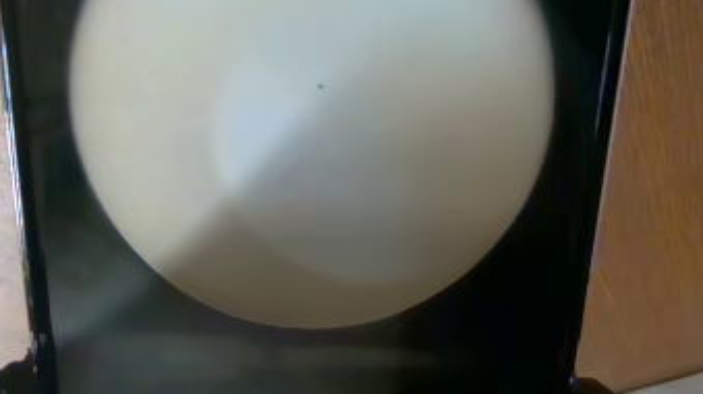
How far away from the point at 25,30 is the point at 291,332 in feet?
0.153

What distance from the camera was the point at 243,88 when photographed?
72 millimetres

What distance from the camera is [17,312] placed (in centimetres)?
29.3

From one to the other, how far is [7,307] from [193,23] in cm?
26.9

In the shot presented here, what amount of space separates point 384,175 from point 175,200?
2.4 centimetres

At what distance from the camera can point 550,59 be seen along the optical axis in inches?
2.90

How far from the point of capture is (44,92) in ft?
0.235

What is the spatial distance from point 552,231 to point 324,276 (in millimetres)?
28

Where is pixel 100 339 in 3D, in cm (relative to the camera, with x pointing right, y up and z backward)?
(-3.2, -1.8, -8.4)

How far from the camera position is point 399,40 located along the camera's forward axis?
0.232ft

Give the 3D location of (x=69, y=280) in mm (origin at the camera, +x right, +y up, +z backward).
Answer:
(-35, -10, -81)

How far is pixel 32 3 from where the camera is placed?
68 millimetres

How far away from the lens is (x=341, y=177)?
3.01 inches

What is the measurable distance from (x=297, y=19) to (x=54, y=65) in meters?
0.027

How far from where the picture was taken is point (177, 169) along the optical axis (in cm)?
7.5

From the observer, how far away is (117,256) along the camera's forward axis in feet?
0.261

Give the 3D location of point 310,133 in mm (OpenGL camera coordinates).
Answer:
(-5, 7, -74)

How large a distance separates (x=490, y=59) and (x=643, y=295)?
335 mm
